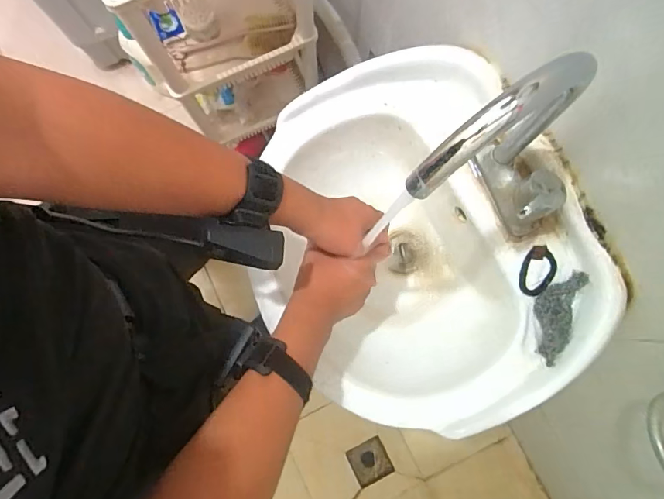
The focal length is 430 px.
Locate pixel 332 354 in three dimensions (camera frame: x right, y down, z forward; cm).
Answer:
(0.0, 13.2, 54.7)

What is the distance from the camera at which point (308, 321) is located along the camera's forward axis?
17.23 inches

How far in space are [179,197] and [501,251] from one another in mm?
388

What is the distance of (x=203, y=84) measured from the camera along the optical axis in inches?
30.44

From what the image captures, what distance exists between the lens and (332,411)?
118.8 cm

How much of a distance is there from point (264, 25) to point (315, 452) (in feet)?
3.426

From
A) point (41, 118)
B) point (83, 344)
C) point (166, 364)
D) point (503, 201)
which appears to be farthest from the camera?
point (503, 201)

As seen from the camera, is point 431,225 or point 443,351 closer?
point 443,351

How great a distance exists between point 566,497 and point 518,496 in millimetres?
130

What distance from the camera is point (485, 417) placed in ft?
1.650

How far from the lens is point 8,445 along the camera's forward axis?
0.640ft

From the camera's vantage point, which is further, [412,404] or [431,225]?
[431,225]

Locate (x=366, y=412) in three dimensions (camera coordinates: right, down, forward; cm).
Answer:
(4.1, 19.5, 52.1)

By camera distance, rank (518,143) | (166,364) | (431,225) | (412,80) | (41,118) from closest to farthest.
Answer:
(41,118) < (166,364) < (518,143) < (412,80) < (431,225)

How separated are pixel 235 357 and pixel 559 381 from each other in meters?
0.366

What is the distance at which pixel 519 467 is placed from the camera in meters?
1.161

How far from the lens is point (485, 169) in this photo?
21.02 inches

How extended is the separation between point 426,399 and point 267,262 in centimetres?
27.5

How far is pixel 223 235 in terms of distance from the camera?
0.369 metres

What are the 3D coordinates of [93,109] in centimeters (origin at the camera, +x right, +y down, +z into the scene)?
(-15.4, -9.0, 28.0)

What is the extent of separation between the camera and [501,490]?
115.7 centimetres

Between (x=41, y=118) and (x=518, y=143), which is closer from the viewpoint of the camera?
(x=41, y=118)

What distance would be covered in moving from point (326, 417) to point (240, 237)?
3.091 ft
